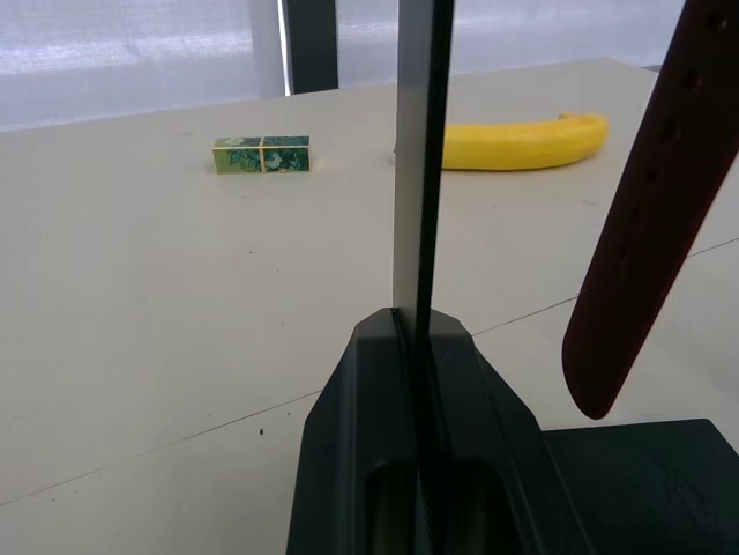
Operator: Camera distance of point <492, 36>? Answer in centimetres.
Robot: 72.1 centimetres or so.
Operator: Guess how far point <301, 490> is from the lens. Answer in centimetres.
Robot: Point <301, 490> sits about 6.0 centimetres away.
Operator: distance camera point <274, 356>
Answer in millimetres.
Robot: Around 196 millimetres.
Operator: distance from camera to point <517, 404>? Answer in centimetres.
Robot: That's 6.7 centimetres.
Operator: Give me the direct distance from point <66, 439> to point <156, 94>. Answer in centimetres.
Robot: That's roughly 54.6 centimetres.
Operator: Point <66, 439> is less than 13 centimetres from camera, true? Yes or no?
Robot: No.
